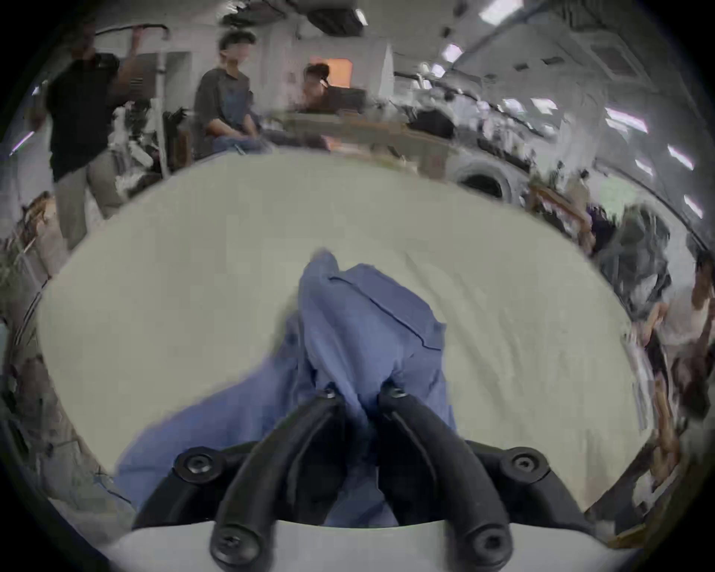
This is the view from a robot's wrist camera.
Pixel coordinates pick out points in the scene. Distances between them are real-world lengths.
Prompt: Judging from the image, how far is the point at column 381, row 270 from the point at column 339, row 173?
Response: Around 38.7 centimetres.

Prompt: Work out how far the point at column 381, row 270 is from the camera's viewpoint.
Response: Around 25.1 centimetres.

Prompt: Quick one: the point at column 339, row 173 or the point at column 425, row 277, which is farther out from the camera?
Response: The point at column 339, row 173.

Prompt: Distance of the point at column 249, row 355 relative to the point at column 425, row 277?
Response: Around 21.4 centimetres.

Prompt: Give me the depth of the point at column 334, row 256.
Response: Around 24.1 centimetres.

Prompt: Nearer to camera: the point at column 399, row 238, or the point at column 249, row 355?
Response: The point at column 249, row 355.

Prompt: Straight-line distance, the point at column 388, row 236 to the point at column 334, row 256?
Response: Around 10.9 centimetres.

